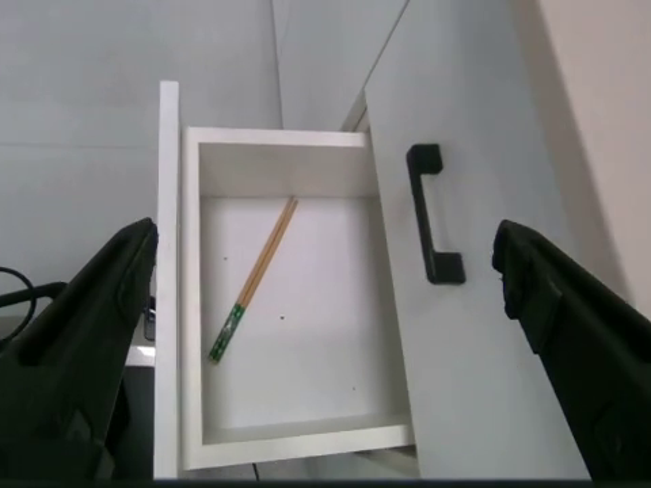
further back: the white drawer located at (x=171, y=271) or the spot at (x=132, y=437): the spot at (x=132, y=437)
further back: the spot at (x=243, y=163) or the spot at (x=239, y=64): the spot at (x=239, y=64)
further back: the spot at (x=122, y=71) or the spot at (x=408, y=313): the spot at (x=122, y=71)
